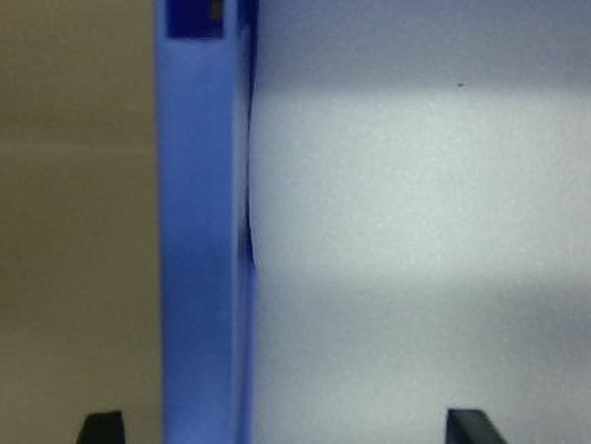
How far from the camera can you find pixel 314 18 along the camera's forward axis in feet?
0.788

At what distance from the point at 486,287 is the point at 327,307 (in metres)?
0.055

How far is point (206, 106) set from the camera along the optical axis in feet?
0.425

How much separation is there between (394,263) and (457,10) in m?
0.086

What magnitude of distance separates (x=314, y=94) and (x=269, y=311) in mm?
77

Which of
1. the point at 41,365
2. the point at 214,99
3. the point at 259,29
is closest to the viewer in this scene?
the point at 214,99

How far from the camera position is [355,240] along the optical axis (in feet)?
0.843

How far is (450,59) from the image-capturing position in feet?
0.807

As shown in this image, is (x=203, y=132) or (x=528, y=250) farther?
(x=528, y=250)

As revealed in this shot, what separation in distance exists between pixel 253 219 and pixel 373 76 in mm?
62

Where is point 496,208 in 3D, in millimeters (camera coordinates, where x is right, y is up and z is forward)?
(68, 5, 260)

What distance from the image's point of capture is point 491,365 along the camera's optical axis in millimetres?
275

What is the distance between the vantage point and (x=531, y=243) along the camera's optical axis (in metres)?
0.264

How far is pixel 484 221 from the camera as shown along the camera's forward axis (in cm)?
26.1

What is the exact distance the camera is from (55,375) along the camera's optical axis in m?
0.272

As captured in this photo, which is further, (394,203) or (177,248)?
(394,203)

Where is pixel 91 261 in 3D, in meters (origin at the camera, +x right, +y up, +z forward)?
(-0.072, -0.014, 0.260)

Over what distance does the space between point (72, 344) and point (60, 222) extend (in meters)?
0.046

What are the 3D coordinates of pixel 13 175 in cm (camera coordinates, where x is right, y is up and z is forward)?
(-9.7, 1.6, 25.1)

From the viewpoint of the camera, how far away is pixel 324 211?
9.99 inches

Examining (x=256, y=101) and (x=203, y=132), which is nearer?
(x=203, y=132)

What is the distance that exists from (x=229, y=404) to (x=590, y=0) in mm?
179

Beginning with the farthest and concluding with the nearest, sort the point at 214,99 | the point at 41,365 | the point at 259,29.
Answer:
the point at 41,365 > the point at 259,29 > the point at 214,99
